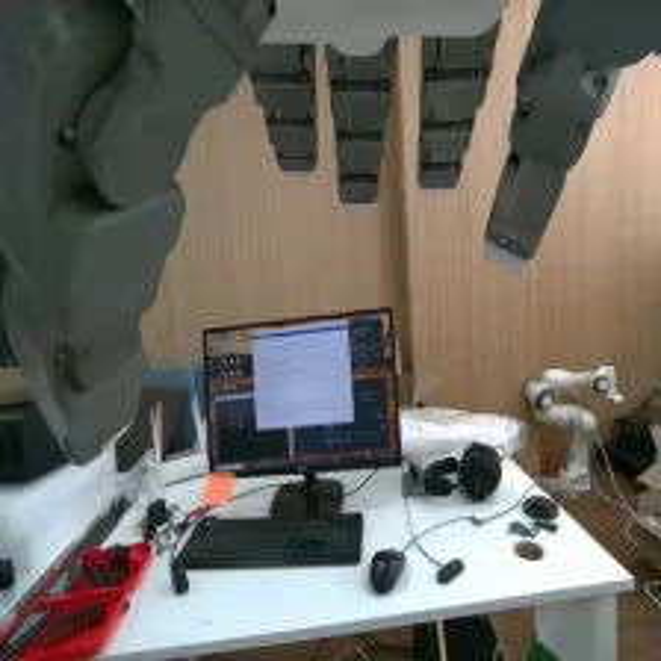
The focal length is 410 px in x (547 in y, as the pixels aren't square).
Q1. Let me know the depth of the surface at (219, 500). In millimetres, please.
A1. The depth is 1097 mm.

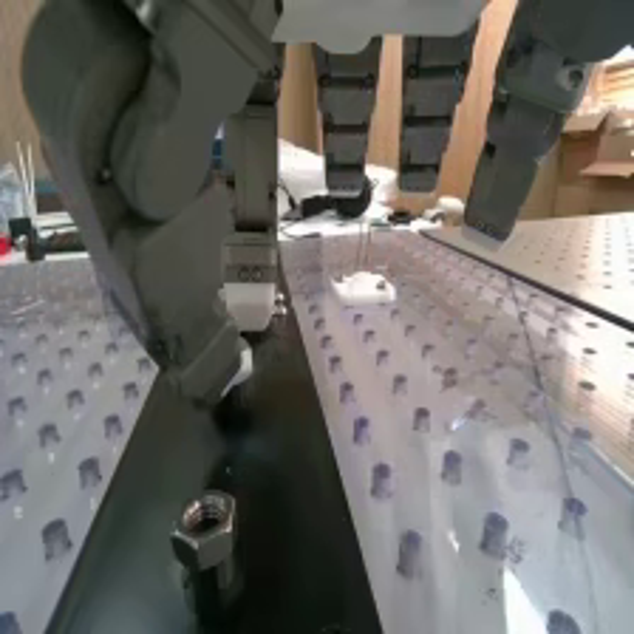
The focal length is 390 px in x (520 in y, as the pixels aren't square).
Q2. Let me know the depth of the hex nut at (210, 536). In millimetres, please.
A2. The depth is 80 mm.

